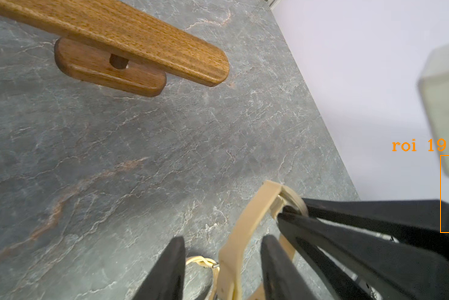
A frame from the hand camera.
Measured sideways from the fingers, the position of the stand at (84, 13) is 12.5 cm to the left.
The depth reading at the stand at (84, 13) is 18.9 cm.
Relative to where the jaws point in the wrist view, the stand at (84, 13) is 9.5 cm up.
